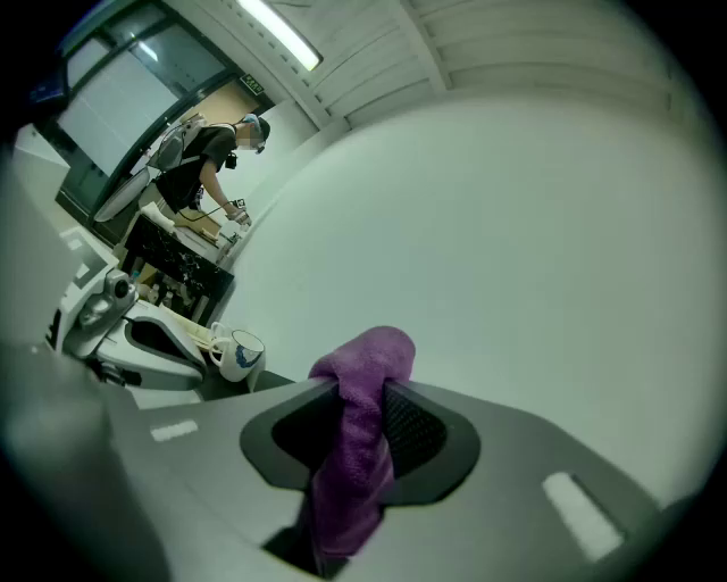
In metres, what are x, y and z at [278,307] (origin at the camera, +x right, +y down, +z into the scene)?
(-0.202, 0.042, 0.379)

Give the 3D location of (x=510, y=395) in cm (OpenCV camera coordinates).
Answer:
(13.2, 9.5, 11.3)

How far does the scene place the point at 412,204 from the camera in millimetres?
311

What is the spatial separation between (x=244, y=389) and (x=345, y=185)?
65.5cm

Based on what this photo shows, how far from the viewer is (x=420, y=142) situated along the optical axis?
1.505 ft

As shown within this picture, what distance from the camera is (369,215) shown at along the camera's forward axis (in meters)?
0.368

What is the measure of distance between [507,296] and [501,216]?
12.8 cm

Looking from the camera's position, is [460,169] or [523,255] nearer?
[523,255]

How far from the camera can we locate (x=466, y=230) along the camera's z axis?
0.725ft

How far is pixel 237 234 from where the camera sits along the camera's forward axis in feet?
3.291

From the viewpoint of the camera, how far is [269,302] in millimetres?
412

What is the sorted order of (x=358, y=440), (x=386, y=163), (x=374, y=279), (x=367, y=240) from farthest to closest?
(x=386, y=163), (x=367, y=240), (x=374, y=279), (x=358, y=440)

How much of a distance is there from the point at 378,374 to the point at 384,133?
3.665 feet

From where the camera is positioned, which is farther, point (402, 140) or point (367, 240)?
point (402, 140)

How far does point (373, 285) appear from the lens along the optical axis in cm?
26.3

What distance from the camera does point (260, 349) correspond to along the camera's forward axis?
0.316 metres

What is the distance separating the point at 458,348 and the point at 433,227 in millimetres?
186

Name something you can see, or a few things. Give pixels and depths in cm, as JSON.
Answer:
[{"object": "mug", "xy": [235, 355], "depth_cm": 27.1}]
